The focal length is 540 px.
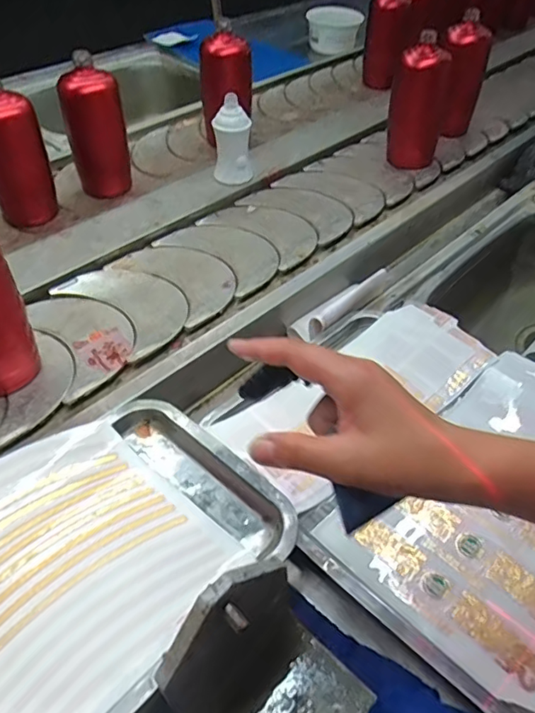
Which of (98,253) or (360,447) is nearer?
(360,447)

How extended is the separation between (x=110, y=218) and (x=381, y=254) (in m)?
0.382

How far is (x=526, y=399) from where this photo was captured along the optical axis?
1.744 feet

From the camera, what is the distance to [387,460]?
29.3 cm

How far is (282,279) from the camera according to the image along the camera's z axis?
26.73 inches

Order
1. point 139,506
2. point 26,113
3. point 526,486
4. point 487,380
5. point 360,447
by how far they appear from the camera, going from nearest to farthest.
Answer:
point 360,447 → point 526,486 → point 139,506 → point 487,380 → point 26,113

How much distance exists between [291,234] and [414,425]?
19.56 inches

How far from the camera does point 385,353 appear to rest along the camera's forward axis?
1.953ft

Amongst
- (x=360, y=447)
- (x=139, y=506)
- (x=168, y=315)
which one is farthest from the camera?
(x=168, y=315)

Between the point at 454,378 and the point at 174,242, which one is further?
the point at 174,242

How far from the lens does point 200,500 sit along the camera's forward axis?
423mm

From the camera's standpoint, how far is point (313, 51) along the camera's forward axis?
1529 millimetres

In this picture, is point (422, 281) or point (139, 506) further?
point (422, 281)

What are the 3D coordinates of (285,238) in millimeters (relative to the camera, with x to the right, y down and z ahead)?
(25, -163, 739)

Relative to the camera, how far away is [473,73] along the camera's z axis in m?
0.928

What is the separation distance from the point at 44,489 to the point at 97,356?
0.596 ft

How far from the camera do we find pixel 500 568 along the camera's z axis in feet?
1.385

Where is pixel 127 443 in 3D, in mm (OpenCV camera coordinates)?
(-121, 76, 463)

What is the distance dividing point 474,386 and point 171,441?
1.022 feet

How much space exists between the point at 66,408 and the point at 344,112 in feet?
2.717

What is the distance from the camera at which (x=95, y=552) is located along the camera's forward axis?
394 millimetres

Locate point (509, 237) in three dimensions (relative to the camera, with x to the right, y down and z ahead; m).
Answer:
(0.404, -0.199, 0.893)

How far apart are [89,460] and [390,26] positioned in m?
1.090
